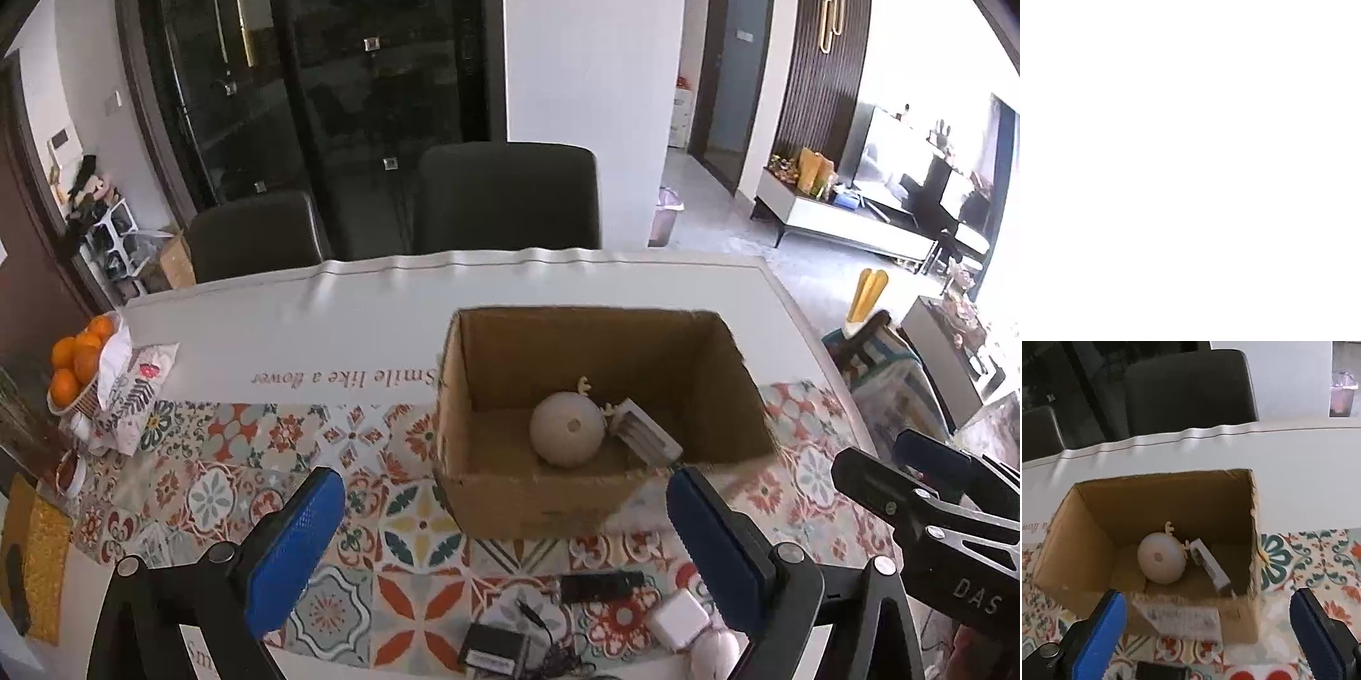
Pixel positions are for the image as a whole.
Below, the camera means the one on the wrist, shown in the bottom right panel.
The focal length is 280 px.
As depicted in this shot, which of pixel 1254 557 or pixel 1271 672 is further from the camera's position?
pixel 1271 672

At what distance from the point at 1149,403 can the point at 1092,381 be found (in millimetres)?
1001

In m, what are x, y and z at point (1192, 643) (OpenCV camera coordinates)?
(-0.001, 0.170, 0.336)

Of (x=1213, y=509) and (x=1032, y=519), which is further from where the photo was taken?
(x=1032, y=519)

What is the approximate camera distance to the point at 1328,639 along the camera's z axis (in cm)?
7.6

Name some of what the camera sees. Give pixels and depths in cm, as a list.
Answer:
- black bar (1163, 673): 29.7 cm
- white block (1211, 565): 33.5 cm
- open cardboard box (1066, 553): 33.0 cm

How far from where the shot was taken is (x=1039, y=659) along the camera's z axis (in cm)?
6.9

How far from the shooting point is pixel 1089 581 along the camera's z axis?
371mm

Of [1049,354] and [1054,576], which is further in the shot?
[1049,354]

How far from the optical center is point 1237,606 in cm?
21.3

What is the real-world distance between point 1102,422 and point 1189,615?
5.782 ft

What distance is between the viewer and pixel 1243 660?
30.8cm

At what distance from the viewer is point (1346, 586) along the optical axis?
33.0 centimetres

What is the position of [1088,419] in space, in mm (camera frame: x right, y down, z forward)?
(-693, -610, 1761)

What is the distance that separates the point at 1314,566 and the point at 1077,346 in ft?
5.37

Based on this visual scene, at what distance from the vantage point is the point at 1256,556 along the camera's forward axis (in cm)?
22.8

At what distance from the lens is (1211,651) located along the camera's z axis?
1.063 feet

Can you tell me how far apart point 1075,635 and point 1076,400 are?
74.18 inches
